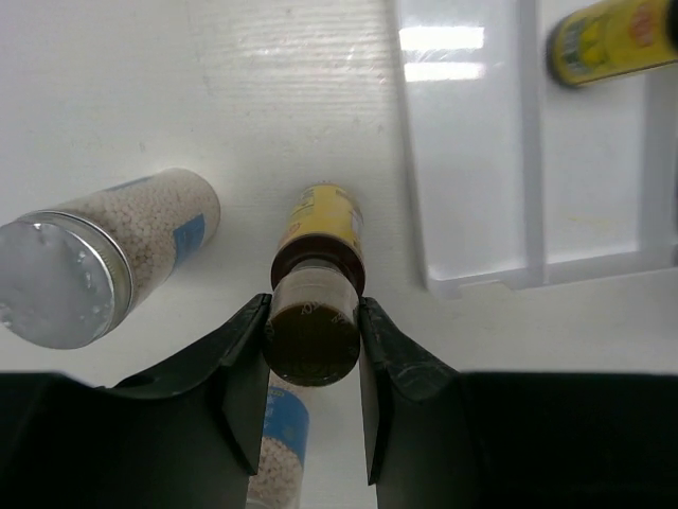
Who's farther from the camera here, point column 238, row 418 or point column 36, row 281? point column 36, row 281
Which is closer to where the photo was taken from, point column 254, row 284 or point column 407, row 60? point column 407, row 60
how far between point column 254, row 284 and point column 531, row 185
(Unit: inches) 8 inches
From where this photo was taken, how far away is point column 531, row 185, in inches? 11 inches
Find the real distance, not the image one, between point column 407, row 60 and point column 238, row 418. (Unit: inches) 10 inches
